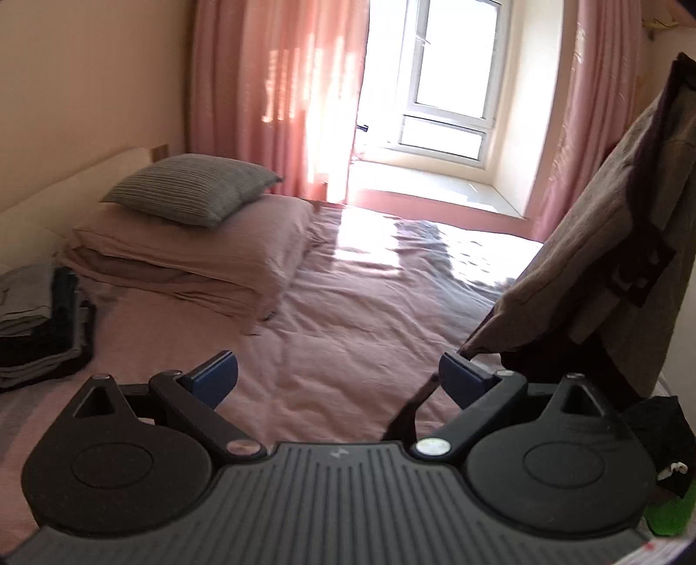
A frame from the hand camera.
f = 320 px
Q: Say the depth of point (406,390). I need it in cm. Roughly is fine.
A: That's 62 centimetres.
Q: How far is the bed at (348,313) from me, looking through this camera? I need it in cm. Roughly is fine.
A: It's about 81 centimetres away.
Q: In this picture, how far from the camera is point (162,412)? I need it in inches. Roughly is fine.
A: About 3 inches.
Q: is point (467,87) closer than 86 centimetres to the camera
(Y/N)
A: N
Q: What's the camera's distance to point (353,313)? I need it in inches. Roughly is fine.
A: The camera is 32 inches from point (353,313).
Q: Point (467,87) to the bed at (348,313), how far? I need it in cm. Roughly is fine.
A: They're about 214 centimetres apart.
